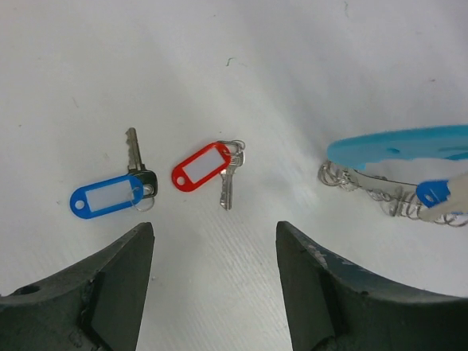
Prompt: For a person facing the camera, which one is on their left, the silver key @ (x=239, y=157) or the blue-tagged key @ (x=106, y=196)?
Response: The silver key.

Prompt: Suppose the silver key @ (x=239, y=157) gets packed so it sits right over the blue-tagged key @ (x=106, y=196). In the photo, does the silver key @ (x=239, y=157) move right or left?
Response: Left.

